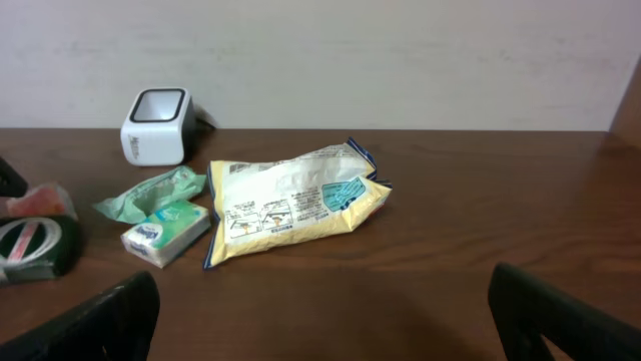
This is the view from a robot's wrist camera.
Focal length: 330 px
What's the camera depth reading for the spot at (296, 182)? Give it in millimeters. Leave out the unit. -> 334
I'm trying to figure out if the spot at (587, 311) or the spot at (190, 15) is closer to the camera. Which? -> spot at (587, 311)
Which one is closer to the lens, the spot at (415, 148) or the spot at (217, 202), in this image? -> spot at (217, 202)
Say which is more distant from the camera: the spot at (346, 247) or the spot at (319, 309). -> spot at (346, 247)
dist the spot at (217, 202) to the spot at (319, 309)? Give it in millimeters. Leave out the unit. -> 151
